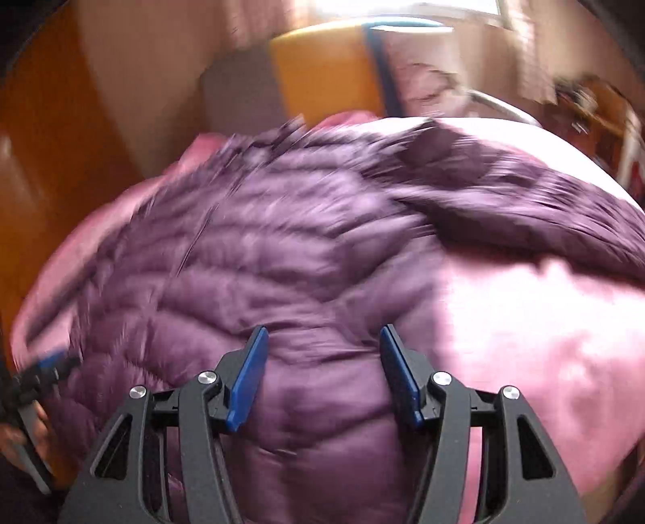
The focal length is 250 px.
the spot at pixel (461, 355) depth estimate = 11.2 cm
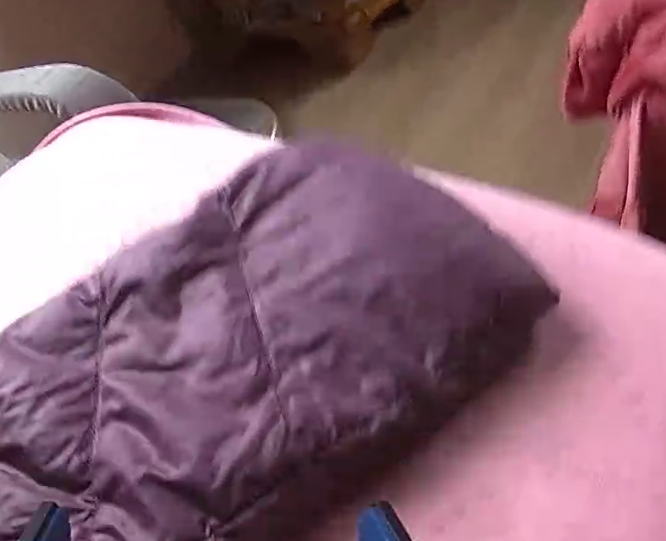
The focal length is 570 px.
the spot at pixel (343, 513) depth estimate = 14.9 cm
